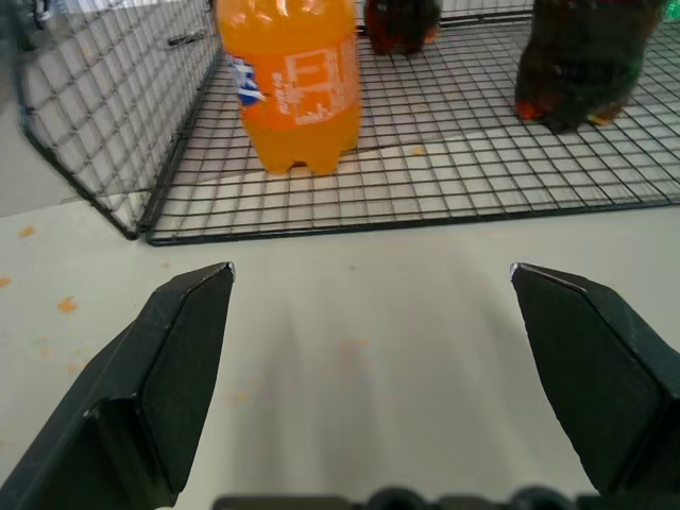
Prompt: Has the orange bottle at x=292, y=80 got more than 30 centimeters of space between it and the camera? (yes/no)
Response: no

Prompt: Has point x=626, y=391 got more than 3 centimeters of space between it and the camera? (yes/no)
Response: yes

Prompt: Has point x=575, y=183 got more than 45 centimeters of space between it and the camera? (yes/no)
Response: no

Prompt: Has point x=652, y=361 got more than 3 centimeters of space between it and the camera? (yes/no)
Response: yes

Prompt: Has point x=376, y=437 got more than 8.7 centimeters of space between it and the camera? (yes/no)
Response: yes

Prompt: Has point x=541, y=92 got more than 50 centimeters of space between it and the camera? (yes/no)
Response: no

